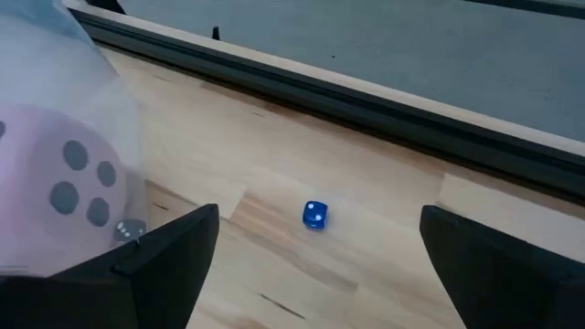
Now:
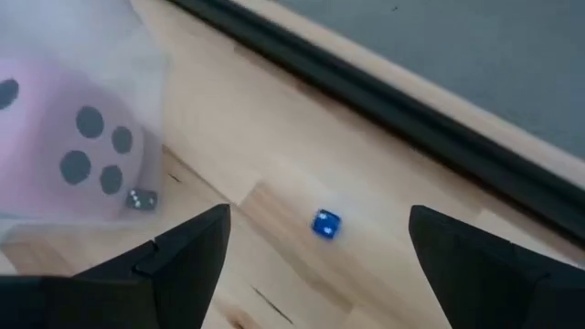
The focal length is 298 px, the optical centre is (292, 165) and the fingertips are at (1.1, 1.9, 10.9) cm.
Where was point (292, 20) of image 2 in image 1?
[253, 54]
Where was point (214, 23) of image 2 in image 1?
[181, 66]
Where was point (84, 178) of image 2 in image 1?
[73, 209]
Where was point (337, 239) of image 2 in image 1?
[328, 226]
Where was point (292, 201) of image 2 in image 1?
[279, 202]
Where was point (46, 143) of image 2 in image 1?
[35, 173]
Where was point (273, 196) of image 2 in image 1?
[260, 202]
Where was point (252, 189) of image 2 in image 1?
[239, 201]
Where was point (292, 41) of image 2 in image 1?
[257, 68]
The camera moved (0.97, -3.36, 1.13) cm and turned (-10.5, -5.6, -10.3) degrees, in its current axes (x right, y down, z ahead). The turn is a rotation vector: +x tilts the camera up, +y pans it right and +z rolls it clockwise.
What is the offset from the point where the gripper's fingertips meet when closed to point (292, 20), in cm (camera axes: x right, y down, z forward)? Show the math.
Same point in image 1: (253, 54)
Lens distortion: small
Without the rotation = (253, 54) rotated by (10.5, 5.6, 10.3) degrees = (307, -16)
Shift in y = -16 − 20 = -36 px
Pixels from centre = -16 − 165 = -181 px
Depth = (focal length × move down − pixels from centre × move ahead) / shift = (298 × (-3.36) − (-181) × 1.13) / (-36) = (-1001.28 − (-204.53)) / (-36) = -796.75 / (-36) = 22.1 cm
Right of the camera = (x − centre x) × depth / focal length = (292 − 292) × 22.1 / 298 = 0.0 cm
Down from the camera = (y − centre y) × depth / focal length = (20 − 165) × 22.1 / 298 = -10.8 cm
From the fingertips = (right, down, depth) − fingertips = (0.0, -10.8, 22.1) − (1.1, 1.9, 10.9) = (-1.1, -12.7, 11.2) cm
Between the fingers? no
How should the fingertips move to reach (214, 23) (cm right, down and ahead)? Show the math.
Same point in image 1: (181, 66)
Lens distortion: small
Without the rotation = (181, 66) rotated by (10.5, 5.6, 10.3) degrees = (230, -12)
Shift in y = -12 − 23 = -35 px
Pixels from centre = -12 − 165 = -177 px
Depth = (focal length × move down − pixels from centre × move ahead) / shift = (298 × (-3.36) − (-177) × 1.13) / (-35) = (-1001.28 − (-200.01)) / (-35) = -801.27 / (-35) = 22.9 cm
Right of the camera = (x − centre x) × depth / focal length = (214 − 292) × 22.9 / 298 = -6.0 cm
Down from the camera = (y − centre y) × depth / focal length = (23 − 165) × 22.9 / 298 = -10.9 cm
From the fingertips = (right, down, depth) − fingertips = (-6.0, -10.9, 22.9) − (1.1, 1.9, 10.9) = (-7.1, -12.8, 12.0) cm
Between the fingers? no
